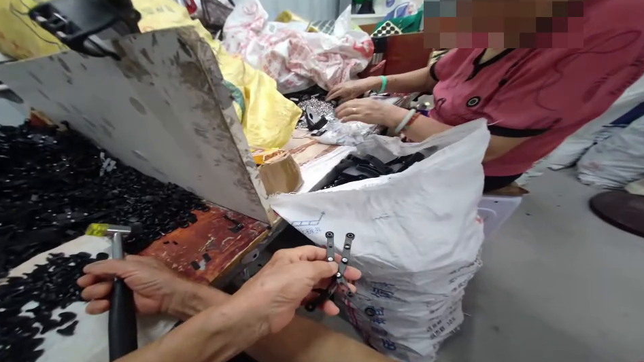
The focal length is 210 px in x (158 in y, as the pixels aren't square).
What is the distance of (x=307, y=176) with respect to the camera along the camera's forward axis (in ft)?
1.502

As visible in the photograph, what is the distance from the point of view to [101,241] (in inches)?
10.98

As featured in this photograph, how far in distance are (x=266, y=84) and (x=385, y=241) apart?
0.664 meters

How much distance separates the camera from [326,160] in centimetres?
52.1

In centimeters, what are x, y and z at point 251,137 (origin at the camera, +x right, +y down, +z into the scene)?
(-17.4, -14.0, 51.8)

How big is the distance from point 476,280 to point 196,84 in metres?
1.268

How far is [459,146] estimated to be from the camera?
13.46 inches

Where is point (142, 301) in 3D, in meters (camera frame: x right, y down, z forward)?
(-0.194, 0.173, 0.183)

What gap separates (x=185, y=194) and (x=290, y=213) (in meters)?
0.225

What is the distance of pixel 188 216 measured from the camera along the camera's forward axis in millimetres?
351

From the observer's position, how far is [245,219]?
350 mm

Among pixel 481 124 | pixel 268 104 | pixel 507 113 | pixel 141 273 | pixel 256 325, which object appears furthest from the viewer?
pixel 268 104

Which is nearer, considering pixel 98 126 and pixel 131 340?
pixel 131 340

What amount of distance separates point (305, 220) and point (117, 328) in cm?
28.6

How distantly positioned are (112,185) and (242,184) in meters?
0.397

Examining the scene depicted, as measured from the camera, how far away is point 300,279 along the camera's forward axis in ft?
0.529

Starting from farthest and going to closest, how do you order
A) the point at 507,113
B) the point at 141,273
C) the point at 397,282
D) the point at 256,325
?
the point at 507,113
the point at 397,282
the point at 141,273
the point at 256,325

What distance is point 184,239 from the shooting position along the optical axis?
311mm

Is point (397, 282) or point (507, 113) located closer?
point (397, 282)

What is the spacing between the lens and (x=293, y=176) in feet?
1.279

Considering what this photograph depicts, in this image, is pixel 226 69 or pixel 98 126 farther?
pixel 226 69

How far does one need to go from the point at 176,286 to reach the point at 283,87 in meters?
0.851

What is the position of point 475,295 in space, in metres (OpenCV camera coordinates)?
(0.602, 0.608, 0.879)
